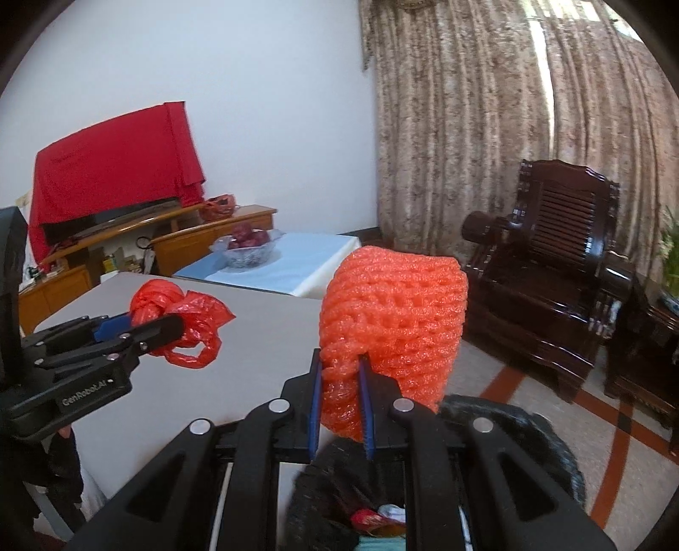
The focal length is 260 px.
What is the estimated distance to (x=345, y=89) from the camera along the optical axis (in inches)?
77.61

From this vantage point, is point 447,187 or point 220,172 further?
point 447,187

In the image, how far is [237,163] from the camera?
1.715 metres

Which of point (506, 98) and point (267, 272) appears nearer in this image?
point (267, 272)

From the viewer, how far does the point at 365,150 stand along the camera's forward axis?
236.6 cm

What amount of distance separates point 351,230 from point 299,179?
2.565 feet

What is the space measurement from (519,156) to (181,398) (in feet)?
6.742

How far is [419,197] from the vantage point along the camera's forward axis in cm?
213.7

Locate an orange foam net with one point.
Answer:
(394,322)

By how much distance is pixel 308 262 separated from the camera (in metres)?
0.868

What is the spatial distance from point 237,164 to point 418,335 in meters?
2.041

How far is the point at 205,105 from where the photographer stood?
136.6cm

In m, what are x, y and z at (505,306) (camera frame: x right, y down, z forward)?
(0.717, 0.074, 0.972)

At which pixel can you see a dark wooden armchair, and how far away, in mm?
[547, 271], 1141 mm

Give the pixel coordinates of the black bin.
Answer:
(509,428)

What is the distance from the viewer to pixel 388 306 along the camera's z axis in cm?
12.3

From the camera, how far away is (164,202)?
1283 mm

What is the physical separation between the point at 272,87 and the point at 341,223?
1.462m

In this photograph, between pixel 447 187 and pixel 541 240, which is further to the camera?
pixel 447 187

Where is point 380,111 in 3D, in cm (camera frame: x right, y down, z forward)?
(40.5, -177.6, 214.6)
